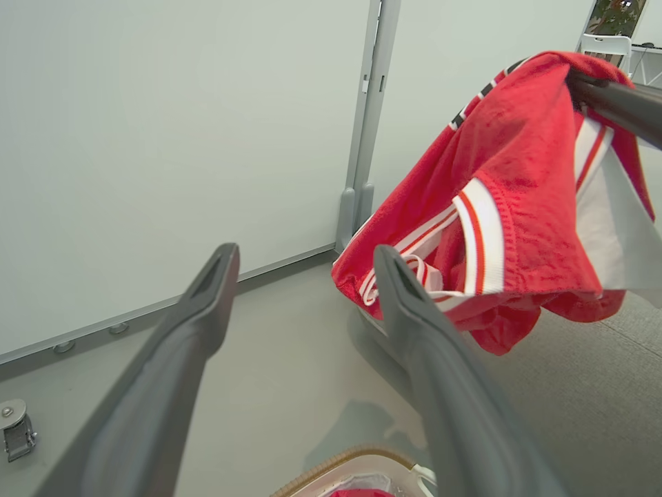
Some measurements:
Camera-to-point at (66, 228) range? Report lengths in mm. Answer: approximately 480 mm
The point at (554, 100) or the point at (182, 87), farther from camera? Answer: the point at (182, 87)
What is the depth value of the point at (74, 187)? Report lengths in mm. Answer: approximately 461 mm
